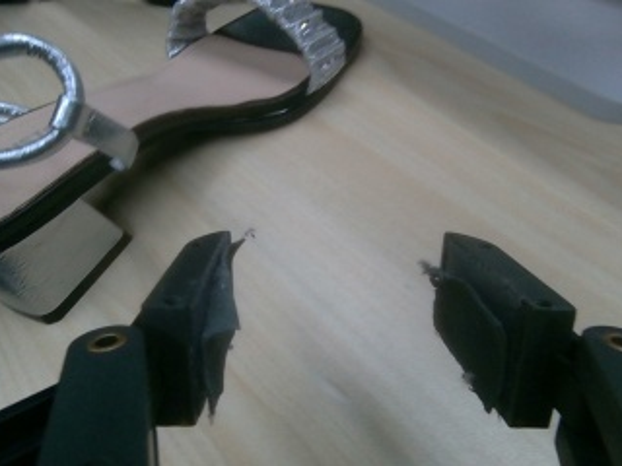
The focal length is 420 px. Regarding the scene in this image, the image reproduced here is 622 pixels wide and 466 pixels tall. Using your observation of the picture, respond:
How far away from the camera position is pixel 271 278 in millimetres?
173

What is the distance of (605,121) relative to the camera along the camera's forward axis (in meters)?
0.219

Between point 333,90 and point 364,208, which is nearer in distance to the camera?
point 364,208

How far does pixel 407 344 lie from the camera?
0.511ft

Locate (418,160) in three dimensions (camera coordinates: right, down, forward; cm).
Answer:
(5.2, -3.5, 20.5)

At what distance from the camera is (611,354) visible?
6.3 cm

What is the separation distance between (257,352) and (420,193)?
0.330ft

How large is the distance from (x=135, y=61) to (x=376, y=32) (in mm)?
158

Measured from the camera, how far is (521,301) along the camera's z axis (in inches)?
2.79

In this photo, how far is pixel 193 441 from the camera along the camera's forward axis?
13.7 cm

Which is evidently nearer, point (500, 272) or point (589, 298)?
point (500, 272)

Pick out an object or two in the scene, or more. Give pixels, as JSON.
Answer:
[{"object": "upright sandal", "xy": [127, 99]}]

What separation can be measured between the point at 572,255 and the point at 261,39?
8.06 inches

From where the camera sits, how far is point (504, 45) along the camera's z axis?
244 millimetres

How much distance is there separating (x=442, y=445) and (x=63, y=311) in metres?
0.151

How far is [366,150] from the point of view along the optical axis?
211 millimetres

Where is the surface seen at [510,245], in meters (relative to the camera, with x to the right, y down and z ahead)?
(0.081, 0.005, 0.174)

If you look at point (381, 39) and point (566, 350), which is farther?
point (381, 39)
